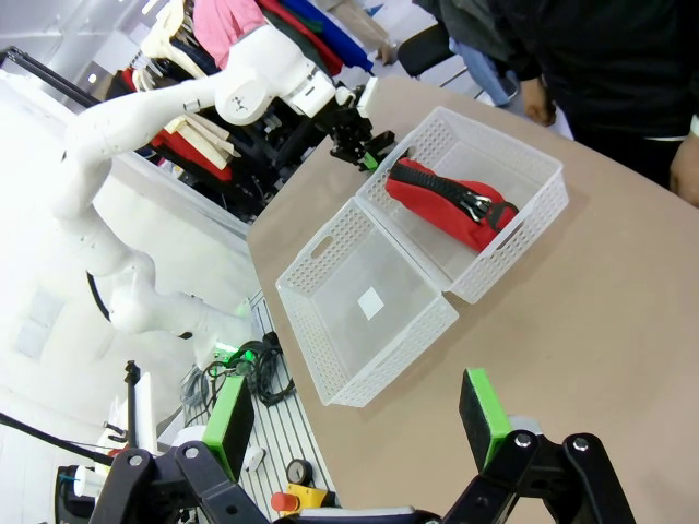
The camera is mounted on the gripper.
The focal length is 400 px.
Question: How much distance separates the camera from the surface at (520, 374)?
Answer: Around 41.5 cm.

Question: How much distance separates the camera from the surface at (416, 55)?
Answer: Around 195.3 cm.

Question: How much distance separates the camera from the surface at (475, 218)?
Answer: Around 46.5 cm.

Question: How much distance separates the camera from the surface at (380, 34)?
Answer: Around 313.5 cm.

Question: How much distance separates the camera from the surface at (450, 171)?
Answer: Around 64.3 cm.

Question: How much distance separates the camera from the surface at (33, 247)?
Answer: Around 162.6 cm.

